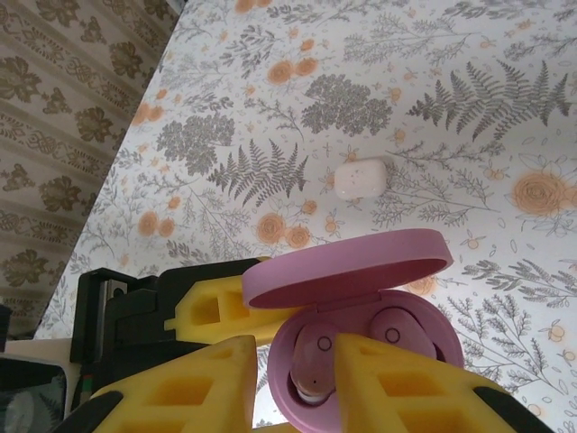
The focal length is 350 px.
### gripper aperture needed for the smaller case at (361, 178)?
The physical width of the smaller case at (361, 178) comes out to 6.1 centimeters.

### quick check: the smaller case at (361, 178) or the charging case at (352, 269) closer to cam?
Measured from the camera, the closer of the smaller case at (361, 178) and the charging case at (352, 269) is the charging case.

### How far is the table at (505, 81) from me, looking through this camera?
The table is at a depth of 38.3 centimeters.

### Estimate the true distance between the charging case at (352, 269) and the smaller case at (361, 178).
The distance of the charging case at (352, 269) from the smaller case at (361, 178) is about 32.5 centimeters.

